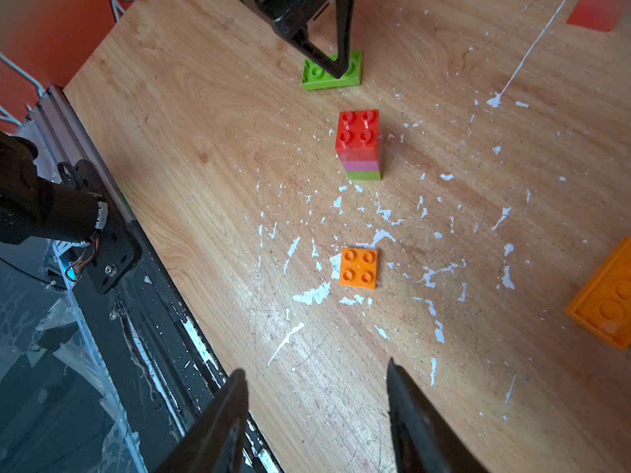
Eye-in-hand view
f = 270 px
**Question:** Who's closer to the camera, the point at <331, 391> or the point at <163, 179>?
A: the point at <163, 179>
B: the point at <331, 391>
**Answer:** B

**Question:** Let me know the depth of the point at <506, 375>.
A: 28 centimetres
B: 19 centimetres
**Answer:** B

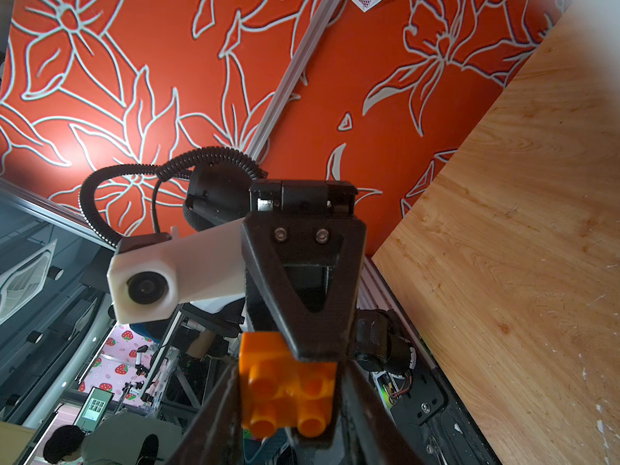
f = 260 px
**Question:** Who's closer to the camera, the point at <412, 222> or the point at <411, 436>?
A: the point at <412, 222>
B: the point at <411, 436>
**Answer:** B

**Question:** Let me know the depth of the point at <517, 395>.
A: 115 centimetres
B: 37 centimetres
C: 65 centimetres
D: 21 centimetres
**Answer:** B

